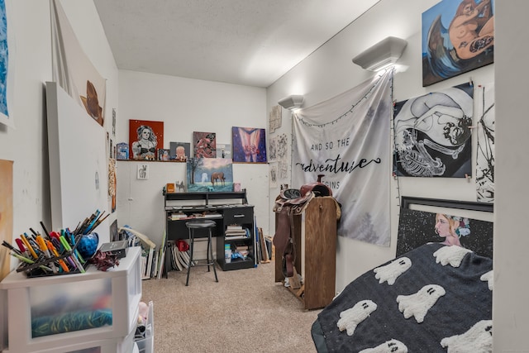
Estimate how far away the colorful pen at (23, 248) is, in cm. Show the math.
Edges: (17, 237), (27, 256)
Real size parallel to the image plane ≈ 6.3 cm
Apparent size = √((27 − 17)² + (256 − 237)²) = 21 px
Focal length ≈ 270 px
Distance = focal length × real size ÷ apparent size = 270 × 6.3 ÷ 21 = 81.0 cm
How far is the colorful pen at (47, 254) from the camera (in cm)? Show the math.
Edges: (38, 235), (53, 271)
Real size parallel to the image plane ≈ 11.4 cm
Apparent size = √((53 − 38)² + (271 − 235)²) = 39 px
Distance = focal length × real size ÷ apparent size = 270 × 11.4 ÷ 39 = 78.9 cm
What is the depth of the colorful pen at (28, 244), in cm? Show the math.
Edges: (21, 234), (36, 258)
Real size parallel to the image plane ≈ 8.4 cm
Apparent size = √((36 − 21)² + (258 − 234)²) = 28 px
Distance = focal length × real size ÷ apparent size = 270 × 8.4 ÷ 28 = 81.0 cm
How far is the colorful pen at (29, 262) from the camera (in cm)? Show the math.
Edges: (10, 254), (53, 258)
Real size parallel to the image plane ≈ 12.2 cm
Apparent size = √((53 − 10)² + (258 − 254)²) = 43 px
Distance = focal length × real size ÷ apparent size = 270 × 12.2 ÷ 43 = 76.6 cm
